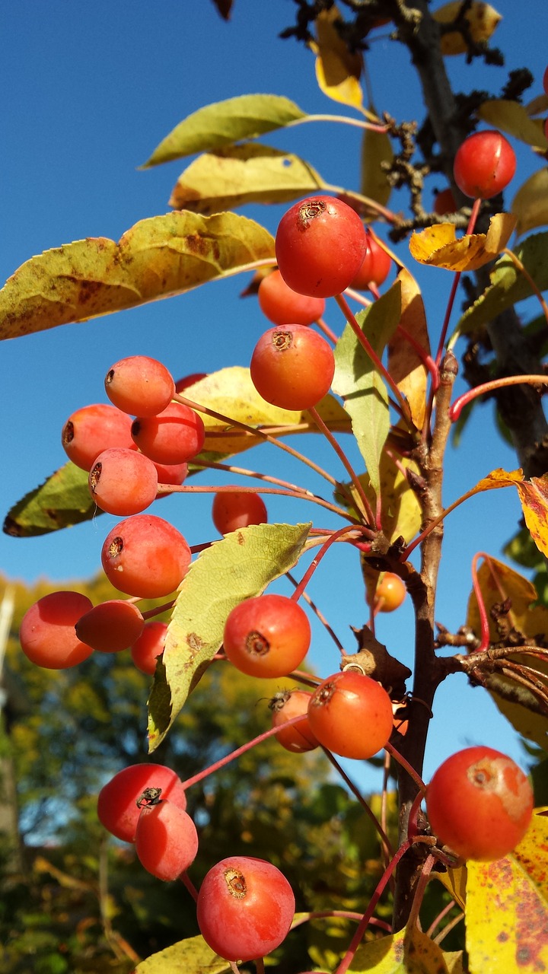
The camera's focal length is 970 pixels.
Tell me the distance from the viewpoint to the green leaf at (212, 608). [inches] Depth: 5.9 in.
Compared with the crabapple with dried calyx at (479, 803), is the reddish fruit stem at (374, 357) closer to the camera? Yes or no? No
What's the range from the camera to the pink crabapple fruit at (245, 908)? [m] Roughly 0.145 m from the viewpoint.
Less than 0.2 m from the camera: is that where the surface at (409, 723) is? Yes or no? Yes
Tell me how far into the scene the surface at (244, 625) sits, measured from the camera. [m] It's about 0.134 m away.
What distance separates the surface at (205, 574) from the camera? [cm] Looks like 14.8 cm.
